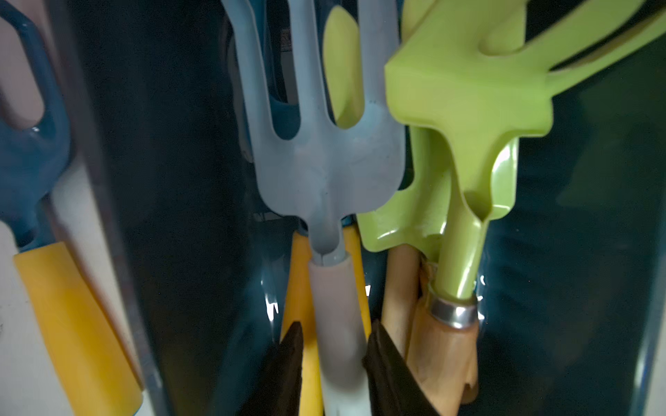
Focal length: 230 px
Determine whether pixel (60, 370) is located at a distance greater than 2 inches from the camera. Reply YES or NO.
YES
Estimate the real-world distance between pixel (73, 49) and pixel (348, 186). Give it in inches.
about 3.2 inches
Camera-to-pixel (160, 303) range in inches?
about 3.0 inches
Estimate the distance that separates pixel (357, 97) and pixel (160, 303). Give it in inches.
about 3.7 inches
